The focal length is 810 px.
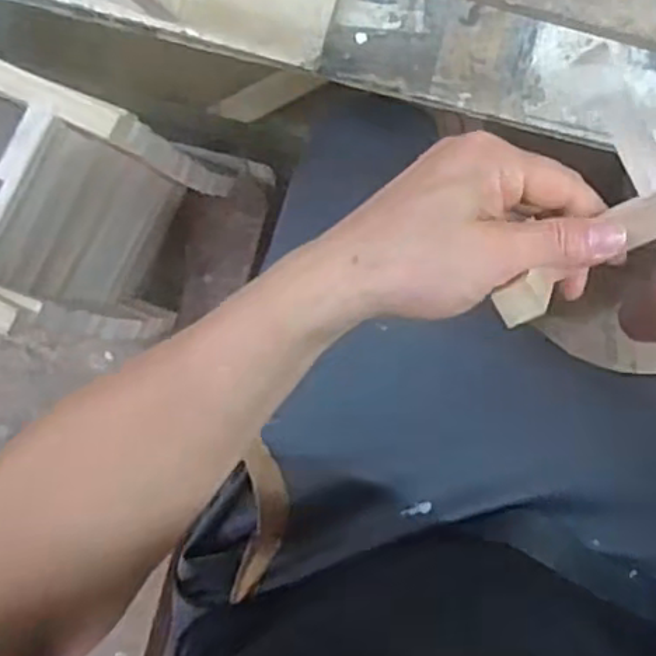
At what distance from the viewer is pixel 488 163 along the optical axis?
1.136 feet

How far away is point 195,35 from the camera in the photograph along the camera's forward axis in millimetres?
558

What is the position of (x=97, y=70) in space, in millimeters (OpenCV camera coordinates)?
(-365, -423, 1370)

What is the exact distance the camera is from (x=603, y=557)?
20.26 inches

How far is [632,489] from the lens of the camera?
0.52 meters

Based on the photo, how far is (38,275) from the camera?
25.62 inches

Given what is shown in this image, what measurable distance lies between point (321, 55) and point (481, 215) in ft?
0.83

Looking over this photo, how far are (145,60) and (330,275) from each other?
1.15 metres

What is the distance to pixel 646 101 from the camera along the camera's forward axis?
0.51 metres

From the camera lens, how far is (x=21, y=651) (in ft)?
1.19

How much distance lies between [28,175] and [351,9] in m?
0.25

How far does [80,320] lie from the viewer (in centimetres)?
65.3

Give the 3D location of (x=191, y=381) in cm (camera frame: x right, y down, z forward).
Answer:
(-5.5, 2.1, 36.4)

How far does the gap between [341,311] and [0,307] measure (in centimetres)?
31.2

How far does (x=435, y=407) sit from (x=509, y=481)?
0.07m

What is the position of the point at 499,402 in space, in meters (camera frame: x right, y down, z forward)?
(0.116, 0.049, 0.537)

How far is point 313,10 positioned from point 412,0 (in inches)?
2.71

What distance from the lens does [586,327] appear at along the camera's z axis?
3.752 ft
